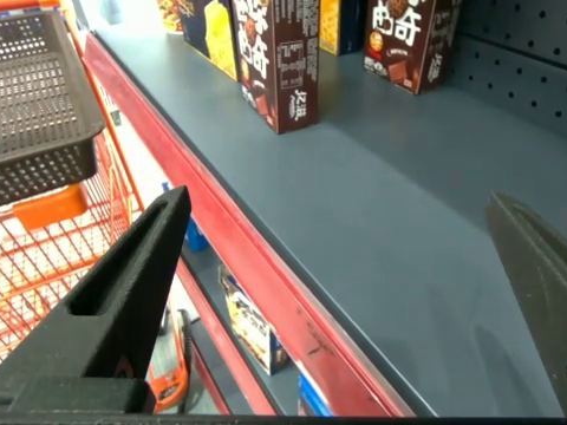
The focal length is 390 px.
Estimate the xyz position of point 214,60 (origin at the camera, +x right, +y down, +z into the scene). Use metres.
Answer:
(-0.082, -0.183, 0.471)

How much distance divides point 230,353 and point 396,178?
17.89 inches

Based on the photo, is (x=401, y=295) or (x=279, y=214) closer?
(x=401, y=295)

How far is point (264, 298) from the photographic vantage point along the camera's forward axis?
283mm

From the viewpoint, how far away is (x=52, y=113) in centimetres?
63.9

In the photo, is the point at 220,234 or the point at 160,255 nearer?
the point at 160,255

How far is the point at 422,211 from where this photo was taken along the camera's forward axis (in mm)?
287

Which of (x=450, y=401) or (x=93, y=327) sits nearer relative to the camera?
(x=93, y=327)

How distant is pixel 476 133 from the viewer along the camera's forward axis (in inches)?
13.92

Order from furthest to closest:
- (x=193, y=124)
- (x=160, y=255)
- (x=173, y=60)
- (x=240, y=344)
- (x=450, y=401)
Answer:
(x=240, y=344)
(x=173, y=60)
(x=193, y=124)
(x=450, y=401)
(x=160, y=255)

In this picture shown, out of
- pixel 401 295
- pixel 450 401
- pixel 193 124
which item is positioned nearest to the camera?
pixel 450 401

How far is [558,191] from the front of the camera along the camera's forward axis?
0.293m

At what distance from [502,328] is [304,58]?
25.5cm

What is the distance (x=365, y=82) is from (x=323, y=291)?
0.287m

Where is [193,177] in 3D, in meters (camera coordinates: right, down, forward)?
(-0.079, -0.031, 0.348)

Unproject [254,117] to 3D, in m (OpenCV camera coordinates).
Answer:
(-0.028, -0.095, 0.389)

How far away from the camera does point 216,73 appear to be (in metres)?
0.462

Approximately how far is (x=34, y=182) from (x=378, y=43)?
1.442ft

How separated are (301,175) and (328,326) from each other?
0.450ft

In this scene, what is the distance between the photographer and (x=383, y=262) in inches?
10.12

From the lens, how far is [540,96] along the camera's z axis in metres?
0.348

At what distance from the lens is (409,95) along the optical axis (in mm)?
412

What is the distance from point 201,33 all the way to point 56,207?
292 millimetres
